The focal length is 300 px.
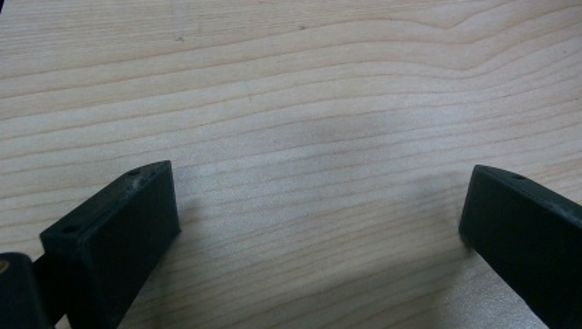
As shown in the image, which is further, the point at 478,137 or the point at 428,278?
the point at 478,137

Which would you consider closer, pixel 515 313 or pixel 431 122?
pixel 515 313

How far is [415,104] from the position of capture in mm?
118

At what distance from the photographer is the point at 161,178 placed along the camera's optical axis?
78 mm

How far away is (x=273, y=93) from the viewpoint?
120mm

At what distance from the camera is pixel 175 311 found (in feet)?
0.29

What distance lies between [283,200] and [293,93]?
0.148 feet

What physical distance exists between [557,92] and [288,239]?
12.5 centimetres

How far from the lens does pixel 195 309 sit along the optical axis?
0.288 ft

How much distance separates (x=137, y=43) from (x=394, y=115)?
0.12 metres

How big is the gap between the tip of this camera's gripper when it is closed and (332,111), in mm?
29

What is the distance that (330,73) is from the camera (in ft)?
0.41

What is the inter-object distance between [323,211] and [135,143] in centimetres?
7.4

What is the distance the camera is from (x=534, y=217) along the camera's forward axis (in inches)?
2.54

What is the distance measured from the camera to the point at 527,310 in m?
0.09

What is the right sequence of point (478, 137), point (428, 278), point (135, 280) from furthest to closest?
point (478, 137)
point (428, 278)
point (135, 280)

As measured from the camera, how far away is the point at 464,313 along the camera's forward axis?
0.09 m

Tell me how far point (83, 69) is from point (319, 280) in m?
0.13

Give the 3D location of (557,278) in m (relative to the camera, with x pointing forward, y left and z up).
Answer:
(0.061, -0.055, -0.023)

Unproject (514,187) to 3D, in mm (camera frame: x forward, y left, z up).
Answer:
(70, -53, -5)

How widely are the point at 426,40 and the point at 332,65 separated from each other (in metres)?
0.04

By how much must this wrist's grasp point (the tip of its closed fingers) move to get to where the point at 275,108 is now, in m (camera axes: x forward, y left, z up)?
(0.004, 0.016, 0.029)

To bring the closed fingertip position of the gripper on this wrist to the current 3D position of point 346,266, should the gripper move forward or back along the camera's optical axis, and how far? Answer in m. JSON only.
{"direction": "back", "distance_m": 0.020}

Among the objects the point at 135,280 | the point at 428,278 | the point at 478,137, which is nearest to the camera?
the point at 135,280

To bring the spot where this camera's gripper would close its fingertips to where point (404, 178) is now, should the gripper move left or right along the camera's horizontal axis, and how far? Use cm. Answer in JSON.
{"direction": "right", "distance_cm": 3.0}

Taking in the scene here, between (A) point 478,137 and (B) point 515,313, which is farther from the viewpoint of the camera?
(A) point 478,137

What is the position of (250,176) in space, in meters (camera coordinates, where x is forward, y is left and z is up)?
(0.106, 0.014, -0.004)
